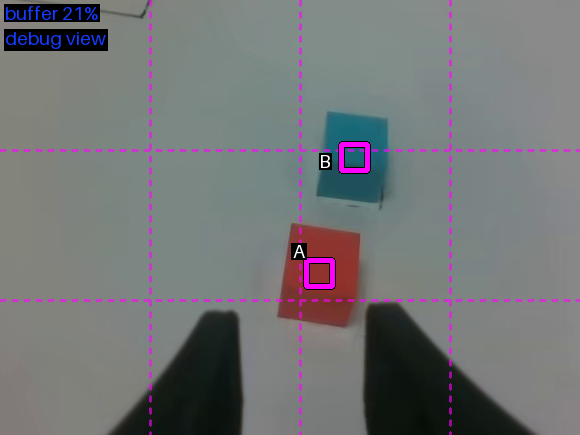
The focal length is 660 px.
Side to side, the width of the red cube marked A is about 1.5 in.
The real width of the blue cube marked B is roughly 1.5 in.
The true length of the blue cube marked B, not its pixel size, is 2.2 in.
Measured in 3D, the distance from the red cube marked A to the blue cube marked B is 3.4 in.
